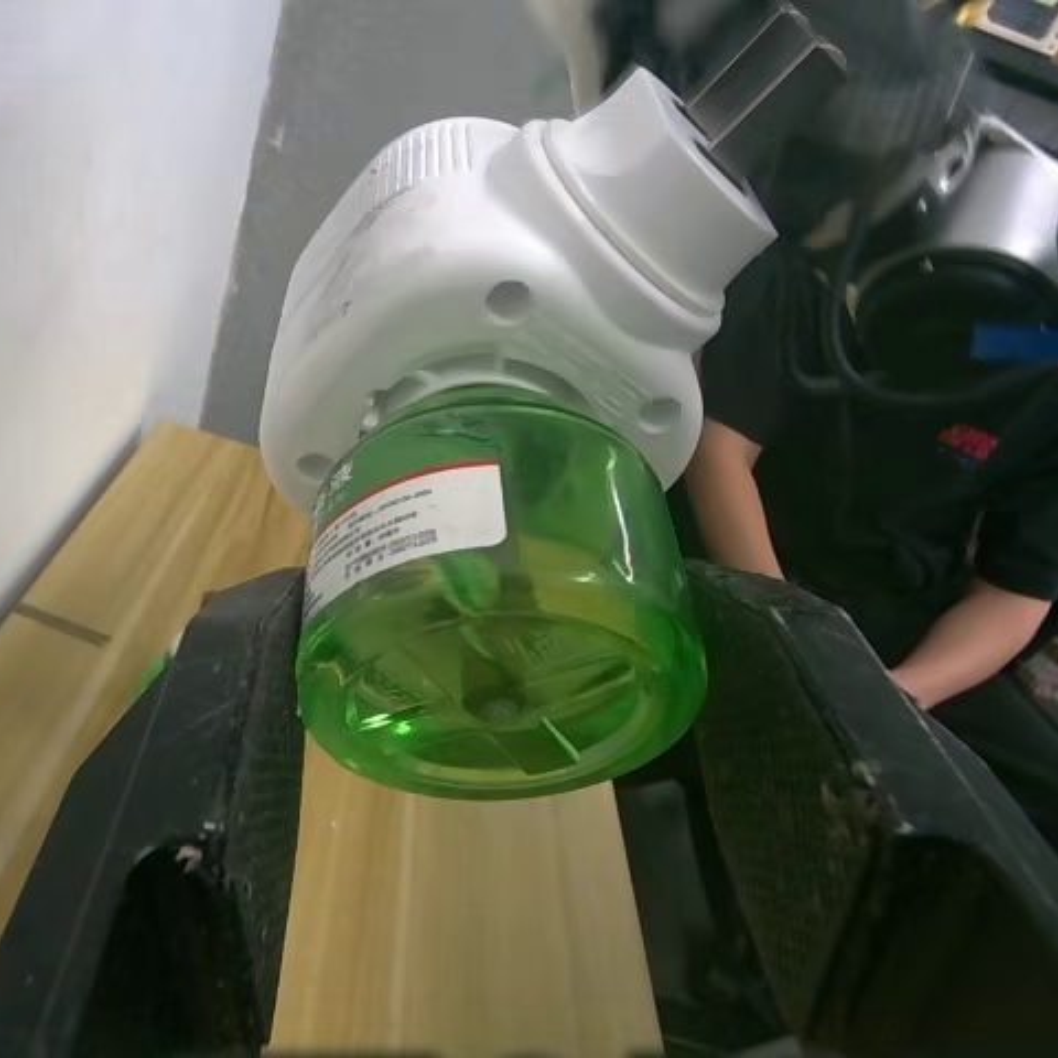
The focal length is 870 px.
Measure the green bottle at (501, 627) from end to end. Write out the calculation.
Physical size ≈ 4.6 cm
Edges: (501, 386), (501, 796)
Size in pixels = 796 - 386 = 410 px
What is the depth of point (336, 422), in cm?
10.8
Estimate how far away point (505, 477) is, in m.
0.084
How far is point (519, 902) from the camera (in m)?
0.335
